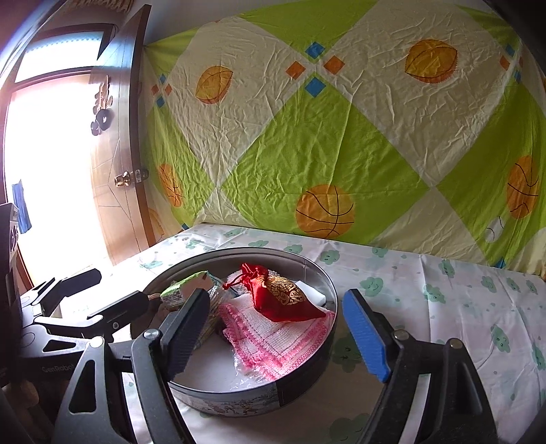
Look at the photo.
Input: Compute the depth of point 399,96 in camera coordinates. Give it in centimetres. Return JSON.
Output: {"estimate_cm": 30.0}
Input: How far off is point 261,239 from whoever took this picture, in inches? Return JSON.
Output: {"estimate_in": 22.3}
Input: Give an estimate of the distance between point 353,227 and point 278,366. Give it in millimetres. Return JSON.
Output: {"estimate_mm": 388}
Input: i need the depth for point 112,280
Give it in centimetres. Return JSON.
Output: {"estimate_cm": 38.1}
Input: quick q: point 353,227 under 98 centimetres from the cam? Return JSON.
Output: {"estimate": true}
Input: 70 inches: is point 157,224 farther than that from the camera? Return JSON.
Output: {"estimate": false}
